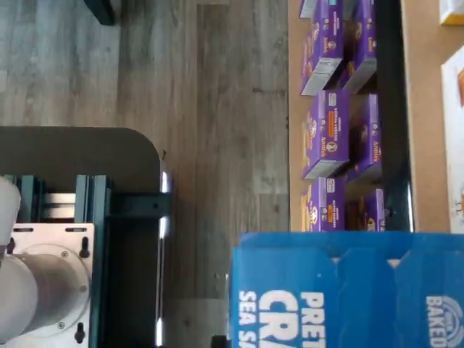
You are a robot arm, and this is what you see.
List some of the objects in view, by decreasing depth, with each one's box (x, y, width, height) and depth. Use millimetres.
1. purple box: [341, 0, 36, 94]; 894 mm
2. purple box: [301, 0, 42, 96]; 855 mm
3. purple box: [346, 188, 39, 43]; 849 mm
4. purple box: [347, 94, 34, 89]; 844 mm
5. purple box: [302, 91, 47, 87]; 821 mm
6. purple box: [302, 178, 42, 54]; 794 mm

